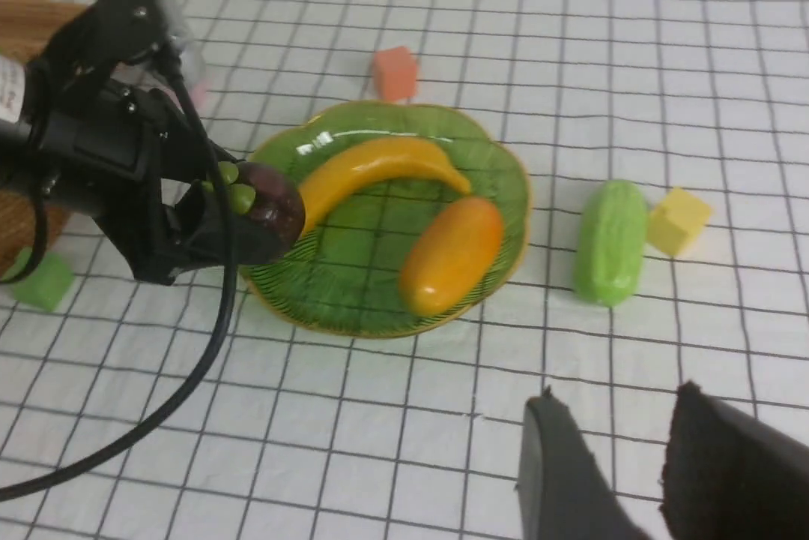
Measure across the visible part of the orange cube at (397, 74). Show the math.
Physical size ≈ 4.5 cm
Edge pixels: (372, 77), (417, 72)
Size in pixels = √((417 - 372)² + (77 - 72)²) = 45 px
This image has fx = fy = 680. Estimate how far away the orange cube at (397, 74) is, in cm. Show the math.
Distance = focal length × physical size / size in pixels = 680 × 4.5 / 45 = 68.0 cm
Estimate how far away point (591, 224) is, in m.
0.532
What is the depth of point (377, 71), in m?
0.675
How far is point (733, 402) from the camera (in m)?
0.482
